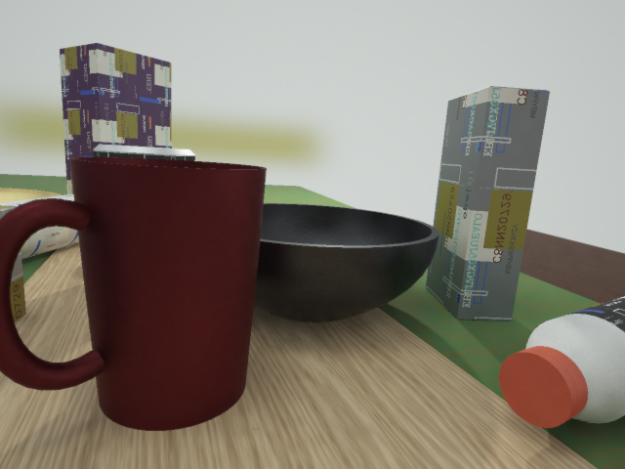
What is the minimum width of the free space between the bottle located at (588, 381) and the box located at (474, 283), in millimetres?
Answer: 56
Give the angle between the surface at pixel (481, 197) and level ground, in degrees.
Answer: 90
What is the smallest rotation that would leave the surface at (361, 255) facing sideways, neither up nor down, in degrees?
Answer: 3
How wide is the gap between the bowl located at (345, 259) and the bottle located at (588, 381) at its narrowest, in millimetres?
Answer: 70
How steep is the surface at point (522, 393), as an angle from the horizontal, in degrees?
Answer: 90
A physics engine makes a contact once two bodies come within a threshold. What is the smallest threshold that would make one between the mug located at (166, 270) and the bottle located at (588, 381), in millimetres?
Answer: 113
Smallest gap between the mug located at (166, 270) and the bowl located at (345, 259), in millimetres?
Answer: 11
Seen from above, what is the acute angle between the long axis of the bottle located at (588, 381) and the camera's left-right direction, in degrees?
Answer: 32
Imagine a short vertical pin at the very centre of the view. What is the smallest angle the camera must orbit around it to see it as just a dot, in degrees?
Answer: 79
